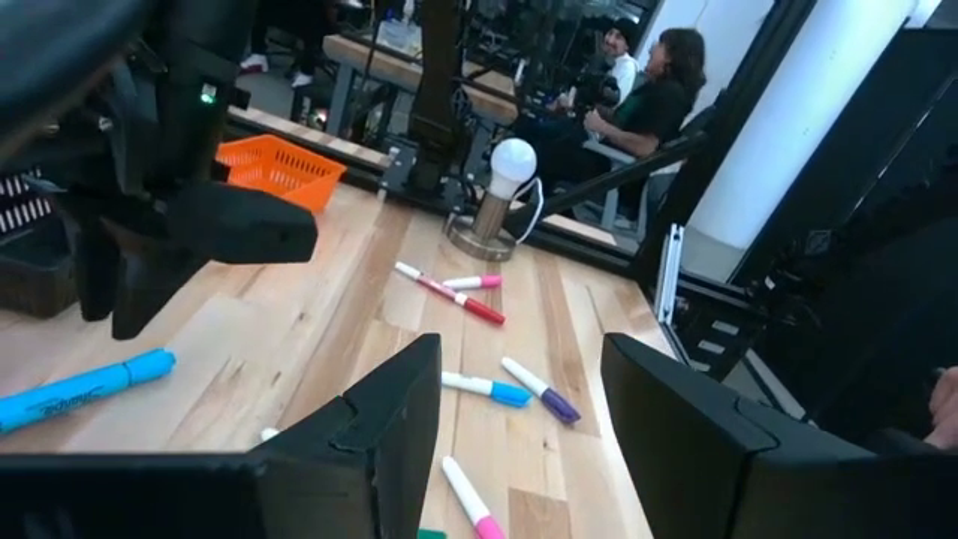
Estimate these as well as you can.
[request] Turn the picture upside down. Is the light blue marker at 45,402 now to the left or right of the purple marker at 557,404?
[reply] right
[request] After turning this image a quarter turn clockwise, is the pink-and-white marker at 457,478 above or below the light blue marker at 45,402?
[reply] below
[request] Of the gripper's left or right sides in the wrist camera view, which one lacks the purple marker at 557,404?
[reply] left
